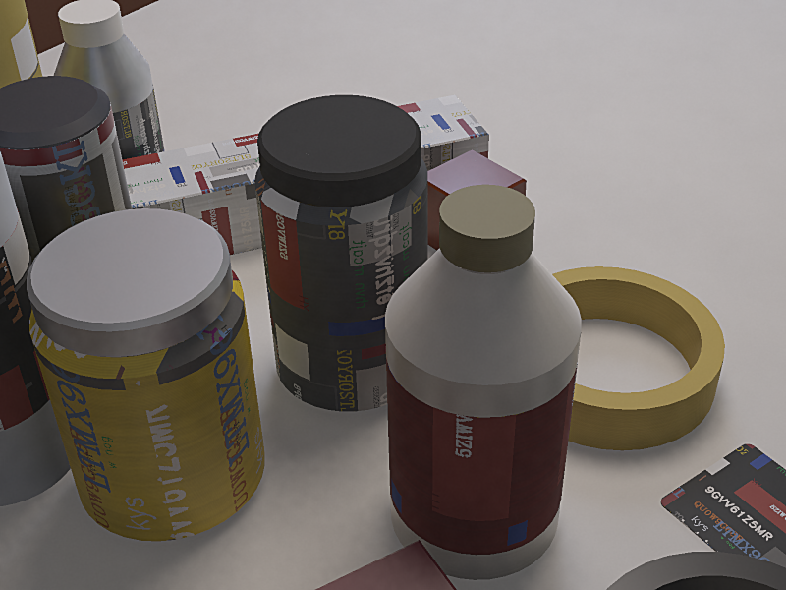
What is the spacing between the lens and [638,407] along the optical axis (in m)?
0.44

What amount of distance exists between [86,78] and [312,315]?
0.652 ft

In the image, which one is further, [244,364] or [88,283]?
[244,364]

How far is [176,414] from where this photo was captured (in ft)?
1.23

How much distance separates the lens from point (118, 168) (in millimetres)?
432

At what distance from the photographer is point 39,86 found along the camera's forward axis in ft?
1.40

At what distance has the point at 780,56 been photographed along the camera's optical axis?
727 mm

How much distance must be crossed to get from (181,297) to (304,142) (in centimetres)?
8.7

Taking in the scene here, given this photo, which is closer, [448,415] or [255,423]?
[448,415]

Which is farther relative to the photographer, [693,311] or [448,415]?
[693,311]

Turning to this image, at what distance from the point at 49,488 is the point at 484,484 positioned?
0.19 meters

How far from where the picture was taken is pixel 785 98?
2.238 feet

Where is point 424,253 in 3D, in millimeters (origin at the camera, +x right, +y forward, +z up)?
(13, 441, 17)

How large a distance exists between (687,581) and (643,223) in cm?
27.1

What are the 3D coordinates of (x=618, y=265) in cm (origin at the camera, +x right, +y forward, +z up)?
(11.5, 55.0, 1.5)

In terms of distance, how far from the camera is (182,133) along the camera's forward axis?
66.2 cm

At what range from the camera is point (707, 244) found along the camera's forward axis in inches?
22.16

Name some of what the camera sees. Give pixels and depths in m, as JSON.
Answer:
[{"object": "bottle", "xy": [480, 390], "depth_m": 0.341}]
